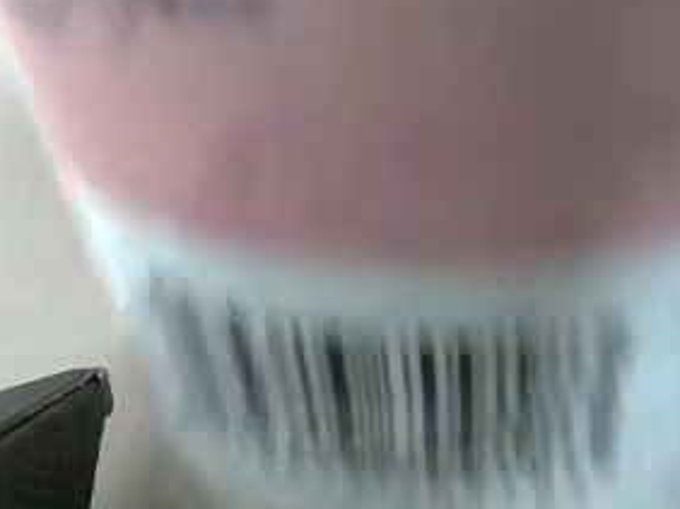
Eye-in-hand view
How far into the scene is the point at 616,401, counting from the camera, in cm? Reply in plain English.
The estimated depth of the point at 616,401 from the camera is 5.8 centimetres.
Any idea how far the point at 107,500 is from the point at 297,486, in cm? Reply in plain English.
Taking depth into account, the point at 107,500 and the point at 297,486 are 4.0 centimetres apart.
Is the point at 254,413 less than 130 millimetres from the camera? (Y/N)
Y
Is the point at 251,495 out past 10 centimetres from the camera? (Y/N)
N
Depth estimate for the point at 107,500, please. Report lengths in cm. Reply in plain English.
The distance from the camera to the point at 107,500 is 9.7 centimetres.
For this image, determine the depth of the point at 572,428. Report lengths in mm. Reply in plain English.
The range from the camera to the point at 572,428 is 58 millimetres.
